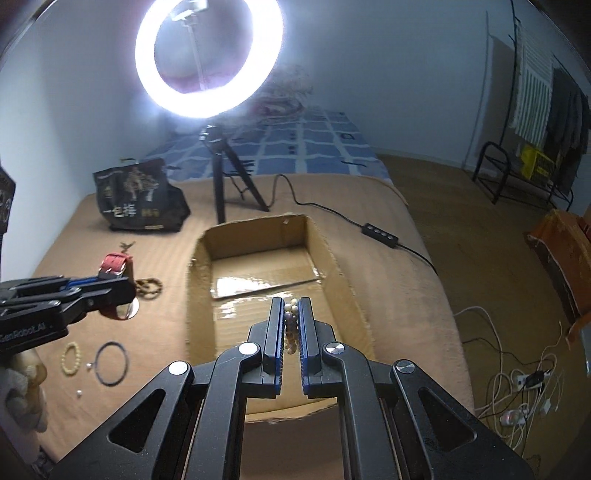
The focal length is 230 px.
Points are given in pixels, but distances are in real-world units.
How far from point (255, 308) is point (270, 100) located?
996mm

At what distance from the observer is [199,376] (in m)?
0.066

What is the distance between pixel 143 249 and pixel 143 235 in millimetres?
44

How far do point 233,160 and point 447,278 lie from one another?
32.70 inches

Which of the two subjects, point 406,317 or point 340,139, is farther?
point 340,139

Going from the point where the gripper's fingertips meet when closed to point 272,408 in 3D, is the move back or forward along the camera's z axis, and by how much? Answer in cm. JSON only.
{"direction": "forward", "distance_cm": 6.6}

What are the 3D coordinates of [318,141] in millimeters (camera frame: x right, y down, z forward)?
(108, -403, 808)

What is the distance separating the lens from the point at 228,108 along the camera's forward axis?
0.936 ft

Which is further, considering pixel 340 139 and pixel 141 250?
pixel 340 139

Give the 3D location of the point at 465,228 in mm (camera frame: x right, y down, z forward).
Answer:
(908, -87, 923)

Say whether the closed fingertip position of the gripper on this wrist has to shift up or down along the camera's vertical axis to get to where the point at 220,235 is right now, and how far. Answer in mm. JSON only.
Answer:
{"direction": "up", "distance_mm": 51}

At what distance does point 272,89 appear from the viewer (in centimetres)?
86.7

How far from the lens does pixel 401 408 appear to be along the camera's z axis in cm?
5.1

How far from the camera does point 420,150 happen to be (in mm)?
1470

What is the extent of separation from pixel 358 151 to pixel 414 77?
3.567 ft

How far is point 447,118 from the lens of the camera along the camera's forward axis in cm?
123.3

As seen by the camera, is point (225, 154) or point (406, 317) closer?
point (406, 317)

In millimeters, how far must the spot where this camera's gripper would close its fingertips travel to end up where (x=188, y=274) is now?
178

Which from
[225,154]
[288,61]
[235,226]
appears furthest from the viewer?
[288,61]

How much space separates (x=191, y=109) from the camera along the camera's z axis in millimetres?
290

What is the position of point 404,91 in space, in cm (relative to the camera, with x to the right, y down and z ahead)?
(79.1, -108.0, 117.0)

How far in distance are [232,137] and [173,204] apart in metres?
0.610

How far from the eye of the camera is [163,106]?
28.8 centimetres

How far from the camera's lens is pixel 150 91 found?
266 millimetres

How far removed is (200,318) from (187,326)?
34 millimetres

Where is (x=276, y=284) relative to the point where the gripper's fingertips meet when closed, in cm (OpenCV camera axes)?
(-2.2, 1.8, 18.4)

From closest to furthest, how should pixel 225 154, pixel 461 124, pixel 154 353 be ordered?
pixel 154 353 → pixel 225 154 → pixel 461 124
